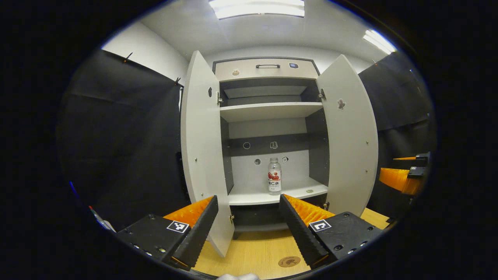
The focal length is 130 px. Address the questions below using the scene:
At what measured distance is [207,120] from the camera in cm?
33.0

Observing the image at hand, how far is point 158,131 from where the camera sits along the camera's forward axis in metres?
0.723

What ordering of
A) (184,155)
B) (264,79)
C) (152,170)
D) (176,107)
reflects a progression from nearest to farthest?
(184,155) → (264,79) → (152,170) → (176,107)

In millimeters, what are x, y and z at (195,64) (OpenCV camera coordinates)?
(-138, -218, 228)

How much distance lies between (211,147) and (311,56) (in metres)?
2.051

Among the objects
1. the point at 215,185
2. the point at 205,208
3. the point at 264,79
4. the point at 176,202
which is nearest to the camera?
the point at 205,208

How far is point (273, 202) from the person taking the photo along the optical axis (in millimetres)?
449

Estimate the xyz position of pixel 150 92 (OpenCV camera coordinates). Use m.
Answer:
(-0.720, -0.406, 0.604)

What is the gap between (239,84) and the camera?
52.2cm

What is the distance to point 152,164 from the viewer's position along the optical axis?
64.8cm

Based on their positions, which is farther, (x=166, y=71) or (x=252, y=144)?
(x=166, y=71)

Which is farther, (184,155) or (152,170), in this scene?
(152,170)

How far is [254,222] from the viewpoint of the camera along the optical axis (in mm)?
535

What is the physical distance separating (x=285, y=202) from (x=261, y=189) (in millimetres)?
537

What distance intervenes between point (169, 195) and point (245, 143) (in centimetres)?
76.2

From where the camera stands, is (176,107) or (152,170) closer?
(152,170)

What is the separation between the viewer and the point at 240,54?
1332mm

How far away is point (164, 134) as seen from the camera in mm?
785

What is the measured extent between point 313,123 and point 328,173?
1.001ft

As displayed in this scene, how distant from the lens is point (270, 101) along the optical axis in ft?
2.306

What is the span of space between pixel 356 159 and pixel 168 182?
1.119 meters

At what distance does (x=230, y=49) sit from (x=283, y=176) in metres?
1.941

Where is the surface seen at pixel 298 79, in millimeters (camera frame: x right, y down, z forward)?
(214, -326, 486)
